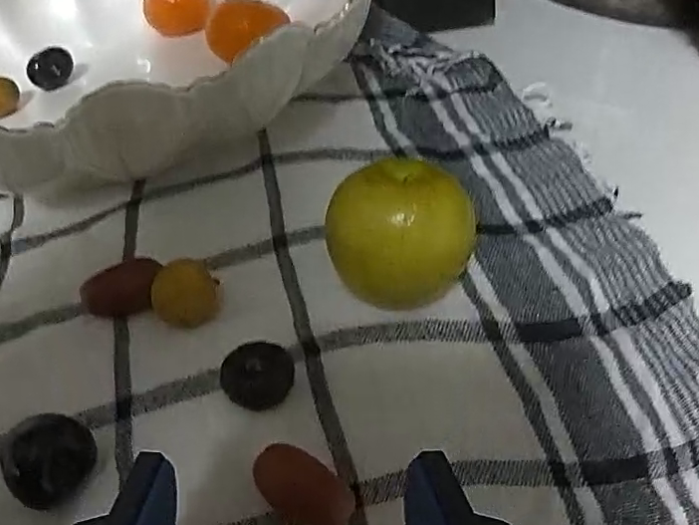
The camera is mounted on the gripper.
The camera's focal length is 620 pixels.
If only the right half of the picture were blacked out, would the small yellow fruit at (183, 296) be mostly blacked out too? No.
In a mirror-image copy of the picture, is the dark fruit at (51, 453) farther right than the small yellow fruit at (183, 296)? Yes.
